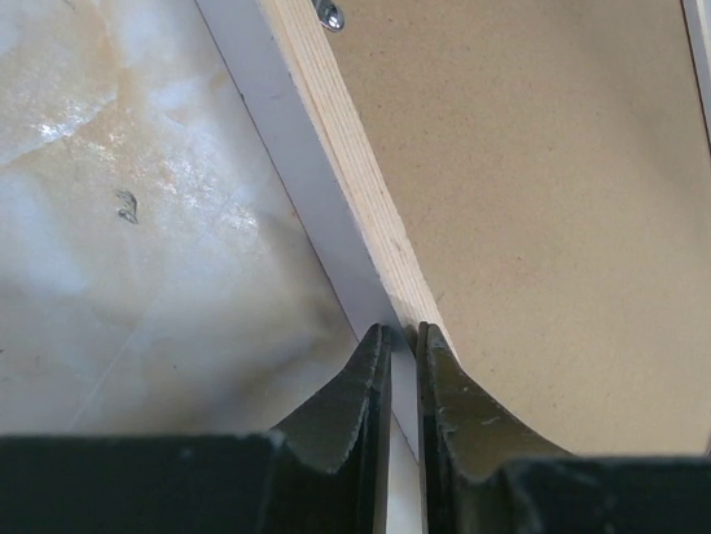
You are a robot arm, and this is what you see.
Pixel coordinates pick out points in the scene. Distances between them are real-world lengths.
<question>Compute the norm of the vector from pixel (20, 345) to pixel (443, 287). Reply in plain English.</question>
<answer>They're about 4.5 inches apart.</answer>
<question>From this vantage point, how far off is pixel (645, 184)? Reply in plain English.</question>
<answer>Roughly 11.3 inches from the viewpoint.</answer>
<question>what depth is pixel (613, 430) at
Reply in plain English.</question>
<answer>Looks like 10.0 inches.</answer>
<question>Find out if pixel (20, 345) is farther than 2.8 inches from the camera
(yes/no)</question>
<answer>Yes</answer>
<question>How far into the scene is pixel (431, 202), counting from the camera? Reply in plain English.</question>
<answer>Maybe 6.8 inches.</answer>
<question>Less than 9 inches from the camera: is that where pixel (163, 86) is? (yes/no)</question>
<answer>Yes</answer>
